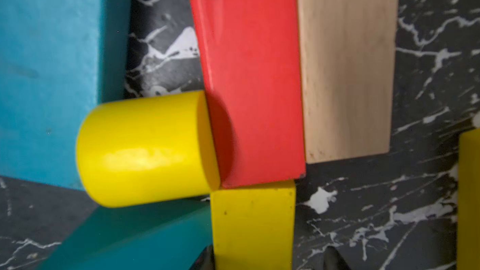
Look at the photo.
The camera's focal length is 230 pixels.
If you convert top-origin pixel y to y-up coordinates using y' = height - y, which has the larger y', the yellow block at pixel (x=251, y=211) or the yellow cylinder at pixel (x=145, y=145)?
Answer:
The yellow cylinder.
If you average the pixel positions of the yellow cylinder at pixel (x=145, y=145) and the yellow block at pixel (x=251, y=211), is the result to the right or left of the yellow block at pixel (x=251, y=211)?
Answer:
Left.
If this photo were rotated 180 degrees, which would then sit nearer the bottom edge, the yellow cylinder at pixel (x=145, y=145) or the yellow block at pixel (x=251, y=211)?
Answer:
The yellow cylinder.
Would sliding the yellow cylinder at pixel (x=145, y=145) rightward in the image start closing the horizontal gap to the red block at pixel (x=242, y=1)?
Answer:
Yes.
